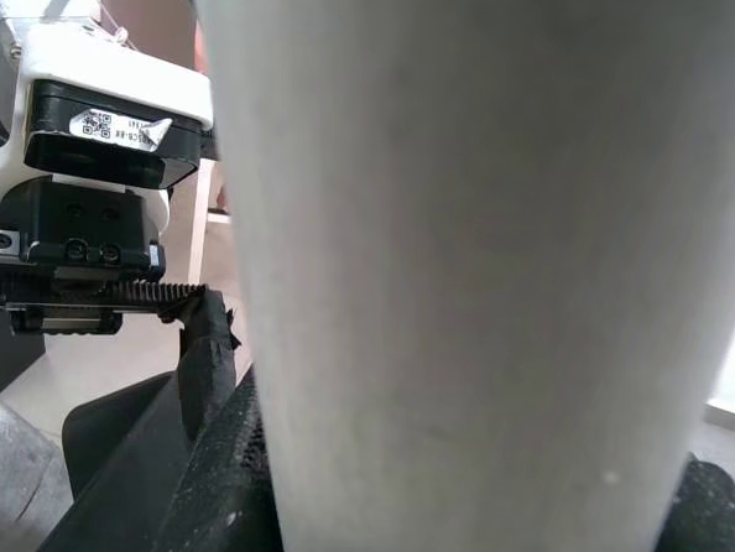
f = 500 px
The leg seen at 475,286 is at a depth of 1.8 in.
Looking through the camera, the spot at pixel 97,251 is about 6.1 in away.
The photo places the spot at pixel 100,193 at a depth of 6.1 in.
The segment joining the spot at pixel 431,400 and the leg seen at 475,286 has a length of 0.5 in.
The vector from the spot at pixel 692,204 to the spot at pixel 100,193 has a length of 6.3 in.
